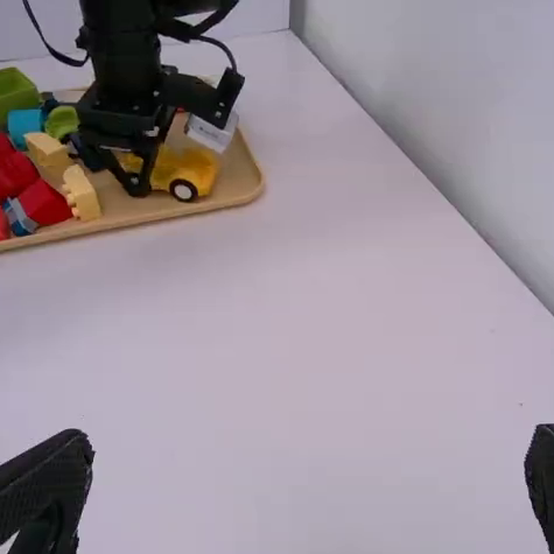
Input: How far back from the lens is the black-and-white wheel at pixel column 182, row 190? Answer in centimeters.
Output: 45.4 cm from the camera.
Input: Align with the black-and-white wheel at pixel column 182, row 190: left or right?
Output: Left, judging by the image.
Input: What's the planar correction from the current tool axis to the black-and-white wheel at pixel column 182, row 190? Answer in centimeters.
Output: In the tool frame, pointing the fingers straight at the black-and-white wheel at pixel column 182, row 190 calls for a shift of 12.8 cm to the left and 4.1 cm down.
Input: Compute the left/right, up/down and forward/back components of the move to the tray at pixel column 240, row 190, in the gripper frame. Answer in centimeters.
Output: The fingertips will meet the tray at pixel column 240, row 190 after a gripper-frame move of 7.5 cm to the left, 4.9 cm down and 41.1 cm forward.
